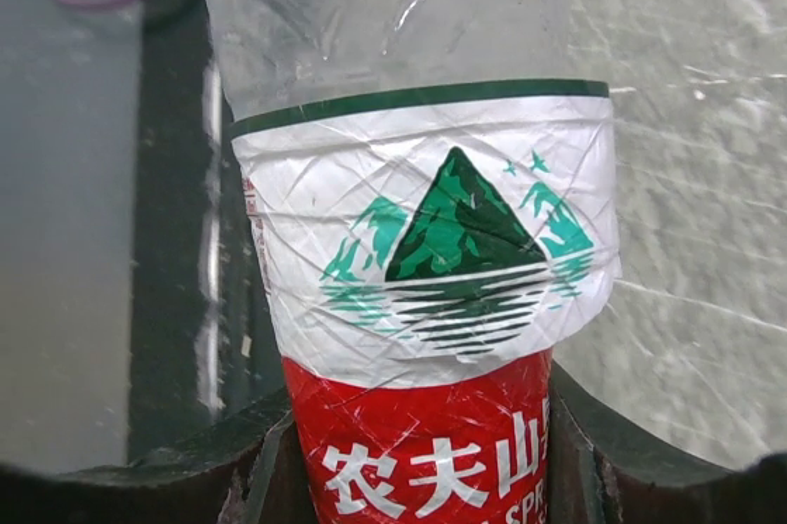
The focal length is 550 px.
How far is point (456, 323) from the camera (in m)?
0.07
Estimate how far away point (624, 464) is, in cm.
7.3
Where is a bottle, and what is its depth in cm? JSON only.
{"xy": [426, 155], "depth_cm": 6.8}
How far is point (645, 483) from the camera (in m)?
0.06
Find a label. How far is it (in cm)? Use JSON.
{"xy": [436, 232], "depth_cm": 7.0}
